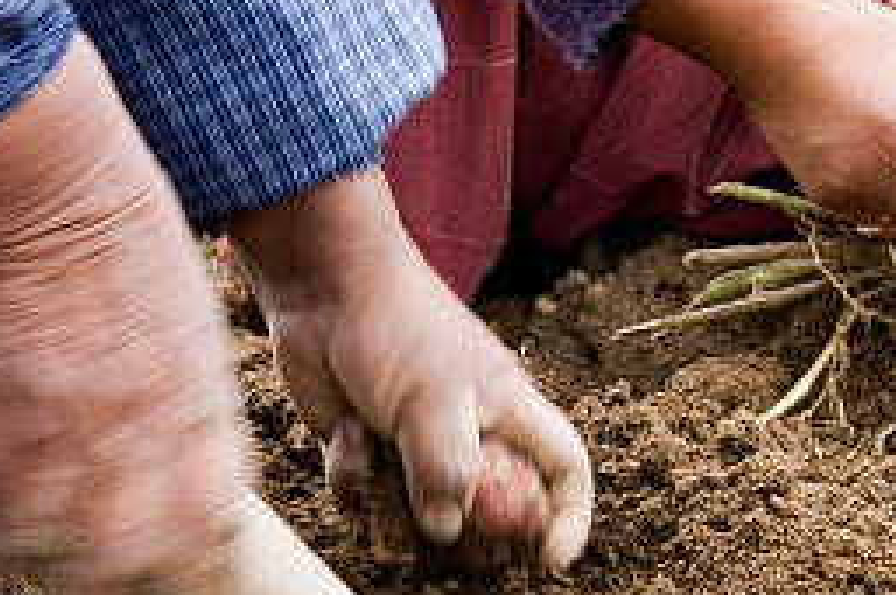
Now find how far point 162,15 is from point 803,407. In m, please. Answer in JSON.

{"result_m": 0.418}

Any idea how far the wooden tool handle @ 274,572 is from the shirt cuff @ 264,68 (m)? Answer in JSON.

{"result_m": 0.191}

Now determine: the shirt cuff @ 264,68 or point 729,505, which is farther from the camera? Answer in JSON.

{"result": "point 729,505"}

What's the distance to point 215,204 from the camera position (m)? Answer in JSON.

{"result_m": 1.192}

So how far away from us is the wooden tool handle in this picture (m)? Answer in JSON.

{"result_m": 1.086}

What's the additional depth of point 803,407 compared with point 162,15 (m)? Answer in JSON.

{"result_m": 0.319}

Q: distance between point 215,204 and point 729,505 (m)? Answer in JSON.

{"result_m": 0.283}

